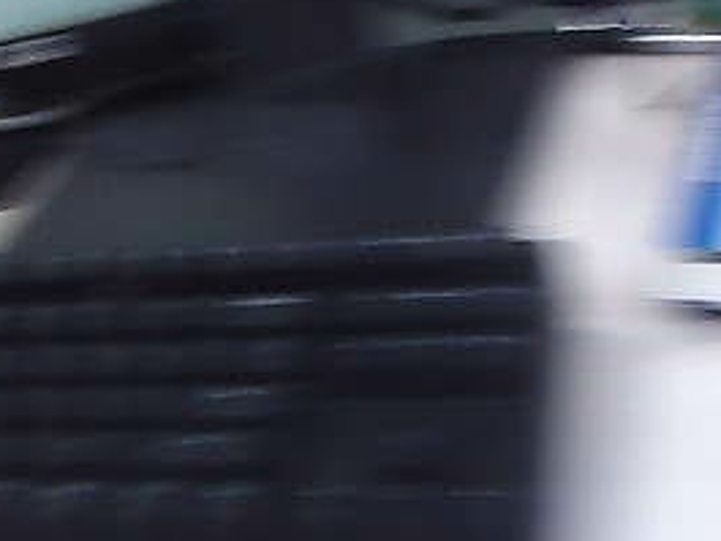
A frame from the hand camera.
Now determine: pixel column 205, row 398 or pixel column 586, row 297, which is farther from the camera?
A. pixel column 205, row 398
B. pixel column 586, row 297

B.

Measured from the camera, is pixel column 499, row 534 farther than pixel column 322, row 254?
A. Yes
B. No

B.

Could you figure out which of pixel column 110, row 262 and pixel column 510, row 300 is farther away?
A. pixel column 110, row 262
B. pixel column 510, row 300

A.

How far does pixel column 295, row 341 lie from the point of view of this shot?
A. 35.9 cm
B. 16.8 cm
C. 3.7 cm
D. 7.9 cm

A.

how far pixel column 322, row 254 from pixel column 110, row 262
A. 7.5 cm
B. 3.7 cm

A.

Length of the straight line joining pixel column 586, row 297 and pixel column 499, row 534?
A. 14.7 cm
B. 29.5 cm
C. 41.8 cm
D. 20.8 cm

A.

